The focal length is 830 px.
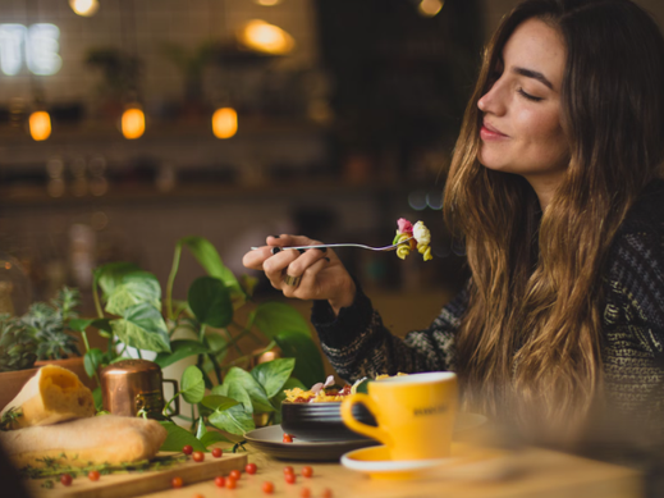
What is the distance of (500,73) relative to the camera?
4.80 feet

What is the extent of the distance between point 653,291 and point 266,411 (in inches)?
22.0

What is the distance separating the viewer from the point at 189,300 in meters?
1.20

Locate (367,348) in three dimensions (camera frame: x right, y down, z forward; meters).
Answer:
(0.06, 0.16, 1.32)

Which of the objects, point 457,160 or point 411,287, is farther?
point 411,287

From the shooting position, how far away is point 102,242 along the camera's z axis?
4754mm

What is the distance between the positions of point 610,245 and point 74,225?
3967 mm

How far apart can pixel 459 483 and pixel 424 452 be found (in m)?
0.06

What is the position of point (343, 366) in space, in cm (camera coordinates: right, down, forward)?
(2, 19, 132)

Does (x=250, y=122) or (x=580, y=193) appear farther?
(x=250, y=122)

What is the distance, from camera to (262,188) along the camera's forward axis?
15.8ft

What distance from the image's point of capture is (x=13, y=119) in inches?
178

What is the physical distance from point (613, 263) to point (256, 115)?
3.80 m

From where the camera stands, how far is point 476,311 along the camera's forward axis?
1471 millimetres

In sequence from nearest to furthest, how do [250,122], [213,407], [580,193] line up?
[213,407] < [580,193] < [250,122]

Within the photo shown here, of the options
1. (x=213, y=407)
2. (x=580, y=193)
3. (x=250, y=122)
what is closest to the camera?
(x=213, y=407)

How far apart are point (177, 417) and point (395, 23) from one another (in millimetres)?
4346

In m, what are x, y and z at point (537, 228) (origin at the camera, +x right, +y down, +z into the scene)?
(0.37, -0.04, 1.50)

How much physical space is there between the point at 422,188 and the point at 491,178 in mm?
3584

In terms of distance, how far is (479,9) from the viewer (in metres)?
5.23

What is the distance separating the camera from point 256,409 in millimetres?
1090

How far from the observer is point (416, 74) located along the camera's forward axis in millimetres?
5167

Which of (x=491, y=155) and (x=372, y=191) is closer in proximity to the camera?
(x=491, y=155)
